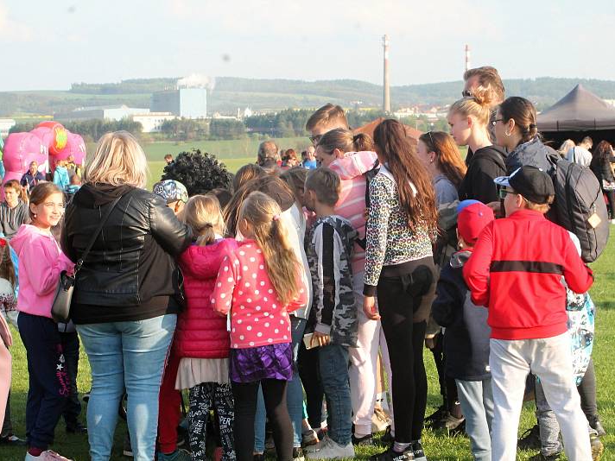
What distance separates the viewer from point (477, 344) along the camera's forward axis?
423 cm

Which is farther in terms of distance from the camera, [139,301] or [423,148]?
[423,148]

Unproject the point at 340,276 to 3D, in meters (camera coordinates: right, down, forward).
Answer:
(0.19, 0.27, 4.77)

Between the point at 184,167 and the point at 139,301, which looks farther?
the point at 184,167

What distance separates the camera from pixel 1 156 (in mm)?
27796

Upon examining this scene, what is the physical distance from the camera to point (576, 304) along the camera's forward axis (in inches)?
170

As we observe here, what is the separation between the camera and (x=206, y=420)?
4622mm

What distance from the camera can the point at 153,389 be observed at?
14.1ft

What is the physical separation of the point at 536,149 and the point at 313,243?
1.35 meters

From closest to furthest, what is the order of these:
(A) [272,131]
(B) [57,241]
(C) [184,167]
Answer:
(B) [57,241], (C) [184,167], (A) [272,131]

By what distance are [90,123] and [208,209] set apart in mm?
73716

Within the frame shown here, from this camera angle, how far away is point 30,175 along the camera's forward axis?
738 inches

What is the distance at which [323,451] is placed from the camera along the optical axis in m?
4.86

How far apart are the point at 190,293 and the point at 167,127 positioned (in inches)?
2791

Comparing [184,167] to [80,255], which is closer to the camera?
[80,255]

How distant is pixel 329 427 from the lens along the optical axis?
4927mm

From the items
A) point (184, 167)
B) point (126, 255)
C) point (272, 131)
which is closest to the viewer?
point (126, 255)

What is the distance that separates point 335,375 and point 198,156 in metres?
2.00

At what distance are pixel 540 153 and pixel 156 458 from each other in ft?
9.23

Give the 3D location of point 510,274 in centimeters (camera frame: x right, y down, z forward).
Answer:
(94, 21, 384)

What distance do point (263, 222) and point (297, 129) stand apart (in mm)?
63088

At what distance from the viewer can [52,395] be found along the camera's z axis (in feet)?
15.3

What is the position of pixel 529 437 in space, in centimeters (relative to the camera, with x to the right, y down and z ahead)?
(131, 122, 490)
